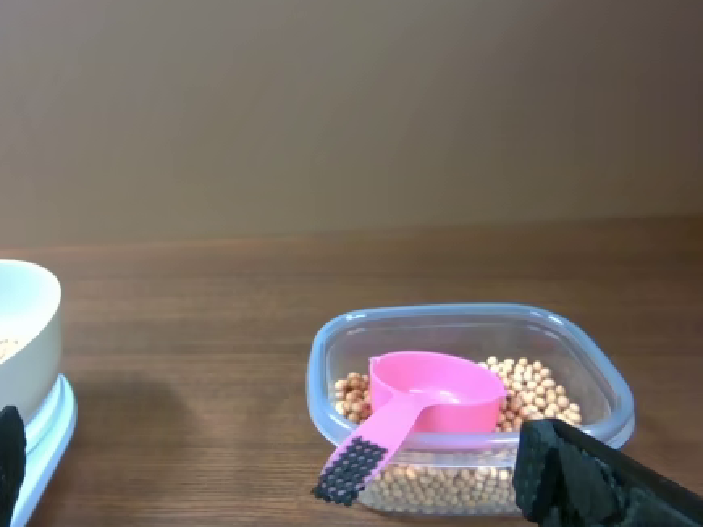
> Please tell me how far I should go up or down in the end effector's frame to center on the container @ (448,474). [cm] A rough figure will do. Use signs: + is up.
-14
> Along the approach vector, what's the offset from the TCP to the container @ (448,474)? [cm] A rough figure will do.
12
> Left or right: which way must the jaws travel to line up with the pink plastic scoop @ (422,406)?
right
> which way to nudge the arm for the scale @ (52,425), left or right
left
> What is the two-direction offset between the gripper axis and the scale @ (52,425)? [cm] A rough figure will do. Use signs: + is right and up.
-14, -17
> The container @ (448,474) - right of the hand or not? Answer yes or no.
yes
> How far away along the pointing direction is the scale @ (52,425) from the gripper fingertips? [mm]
181
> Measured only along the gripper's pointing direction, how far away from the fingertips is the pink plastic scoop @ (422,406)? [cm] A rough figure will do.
13
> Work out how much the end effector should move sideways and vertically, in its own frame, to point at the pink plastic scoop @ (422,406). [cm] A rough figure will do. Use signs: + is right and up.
7, -11
